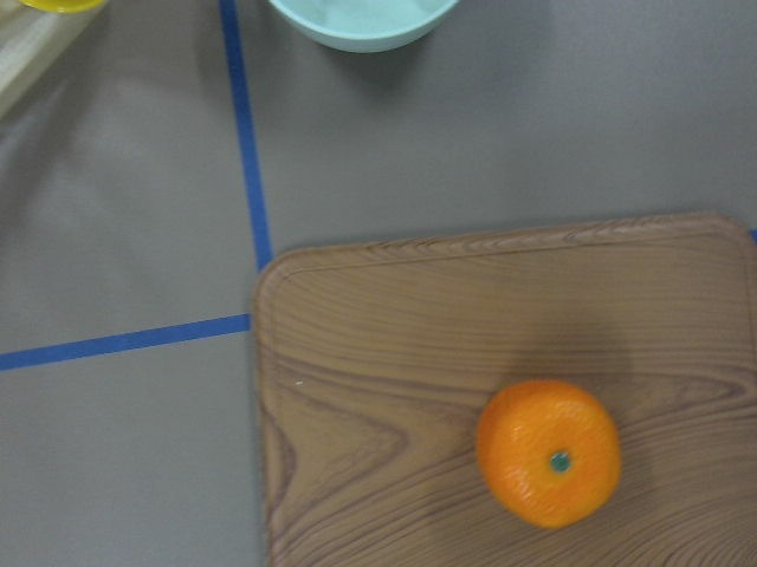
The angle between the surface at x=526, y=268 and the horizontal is 1°.
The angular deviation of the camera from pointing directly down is 4°.
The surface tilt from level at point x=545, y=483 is 8°.
